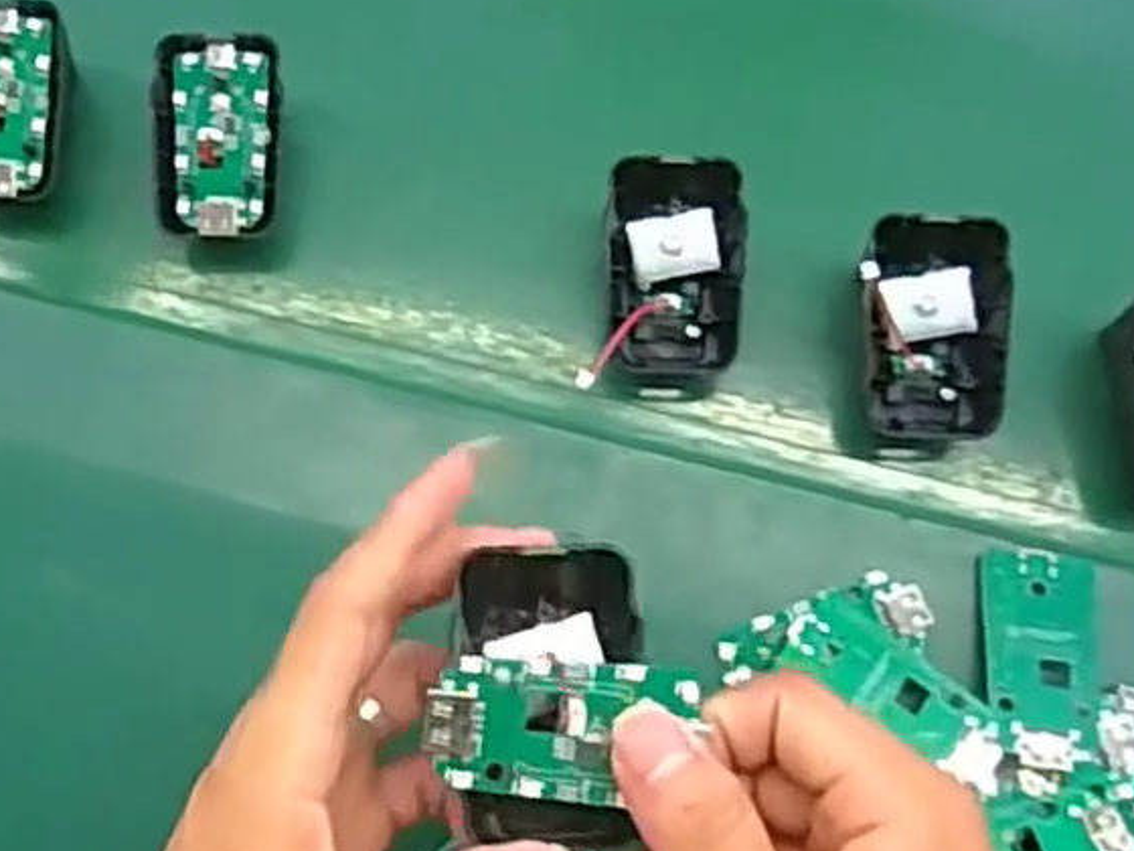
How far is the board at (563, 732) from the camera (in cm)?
28.9
